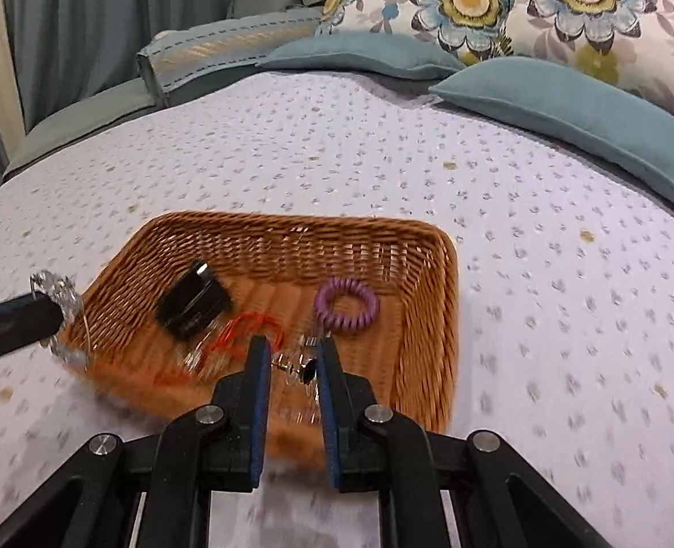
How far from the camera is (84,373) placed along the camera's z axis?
19.1 centimetres

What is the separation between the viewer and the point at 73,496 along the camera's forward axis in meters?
0.046

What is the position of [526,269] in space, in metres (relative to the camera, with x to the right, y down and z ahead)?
(0.204, -0.002, 0.340)

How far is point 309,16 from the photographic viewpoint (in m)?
1.076

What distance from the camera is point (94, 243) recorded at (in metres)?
0.393

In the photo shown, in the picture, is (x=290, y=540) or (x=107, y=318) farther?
(x=107, y=318)

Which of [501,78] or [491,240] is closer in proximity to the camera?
[491,240]

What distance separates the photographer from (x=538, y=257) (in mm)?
344

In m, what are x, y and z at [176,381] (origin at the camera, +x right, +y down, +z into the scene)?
(-0.116, 0.081, 0.233)

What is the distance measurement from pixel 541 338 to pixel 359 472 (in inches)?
9.76

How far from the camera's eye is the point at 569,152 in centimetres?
47.2

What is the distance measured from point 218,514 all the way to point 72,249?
405mm

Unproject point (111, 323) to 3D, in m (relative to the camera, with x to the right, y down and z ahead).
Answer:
(-0.192, 0.045, 0.257)

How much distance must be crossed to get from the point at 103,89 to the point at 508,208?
226.3 centimetres

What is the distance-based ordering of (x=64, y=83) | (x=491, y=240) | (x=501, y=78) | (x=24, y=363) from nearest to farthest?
(x=24, y=363), (x=491, y=240), (x=501, y=78), (x=64, y=83)

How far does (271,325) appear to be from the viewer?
259 millimetres

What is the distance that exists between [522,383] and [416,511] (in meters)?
0.214

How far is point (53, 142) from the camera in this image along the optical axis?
0.920 meters

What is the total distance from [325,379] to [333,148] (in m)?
0.518

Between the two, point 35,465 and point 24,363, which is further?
point 24,363

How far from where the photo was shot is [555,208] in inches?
15.24

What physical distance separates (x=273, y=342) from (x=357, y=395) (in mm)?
169

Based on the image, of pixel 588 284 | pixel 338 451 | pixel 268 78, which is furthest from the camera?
pixel 268 78
